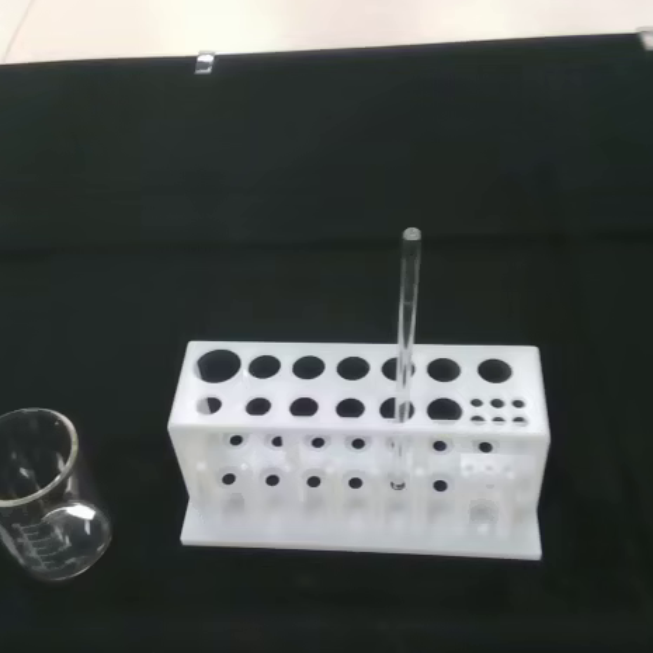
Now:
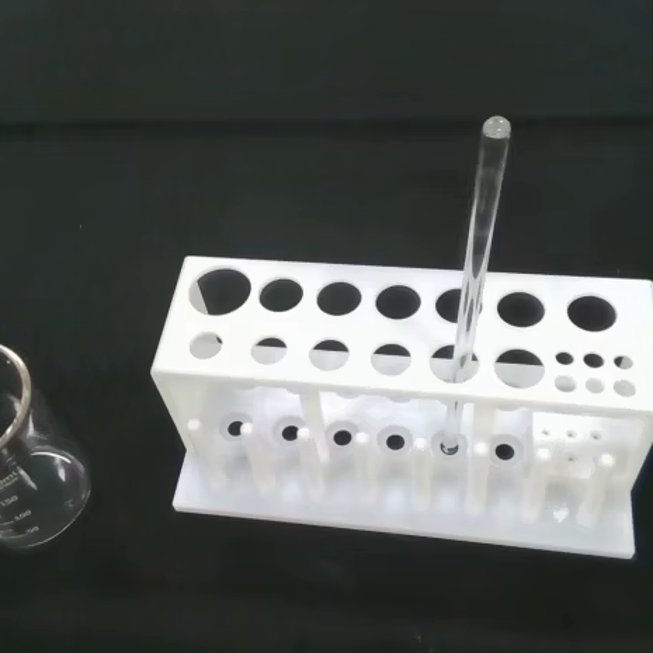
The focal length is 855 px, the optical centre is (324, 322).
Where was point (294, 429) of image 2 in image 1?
[275, 477]
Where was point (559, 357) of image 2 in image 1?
[473, 402]
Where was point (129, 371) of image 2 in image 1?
[143, 440]
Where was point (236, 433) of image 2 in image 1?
[229, 482]
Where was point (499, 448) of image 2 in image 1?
[436, 483]
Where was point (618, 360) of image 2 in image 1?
[515, 402]
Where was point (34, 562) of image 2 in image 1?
[69, 591]
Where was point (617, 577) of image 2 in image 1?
[530, 578]
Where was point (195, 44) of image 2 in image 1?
[179, 183]
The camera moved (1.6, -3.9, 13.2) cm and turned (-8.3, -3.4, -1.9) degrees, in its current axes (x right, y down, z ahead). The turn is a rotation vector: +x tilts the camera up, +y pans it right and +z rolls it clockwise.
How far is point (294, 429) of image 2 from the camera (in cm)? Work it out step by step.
In image 1: (275, 477)
Lens distortion: small
Corrected for the turn = (275, 477) rotated by (8.3, 3.4, 1.9) degrees = (323, 350)
Disparity in y = 350 - 429 = -79 px
Pixels from centre = 350 - 322 = 28 px
Depth = (focal length * move down - pixels from centre * move ahead) / disparity = (855 * (-3.9) - 28 * 13.2) / (-79) = (-3334.5 - 369.6) / (-79) = -3704.1 / (-79) = 46.9 cm
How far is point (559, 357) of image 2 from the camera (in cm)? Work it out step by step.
In image 1: (473, 402)
Lens distortion: small
Corrected for the turn = (473, 402) rotated by (8.3, 3.4, 1.9) degrees = (525, 284)
Disparity in y = 284 - 357 = -73 px
Pixels from centre = 284 - 322 = -38 px
Depth = (focal length * move down - pixels from centre * move ahead) / disparity = (855 * (-3.9) - (-38) * 13.2) / (-73) = (-3334.5 - (-501.6)) / (-73) = -2832.9 / (-73) = 38.8 cm
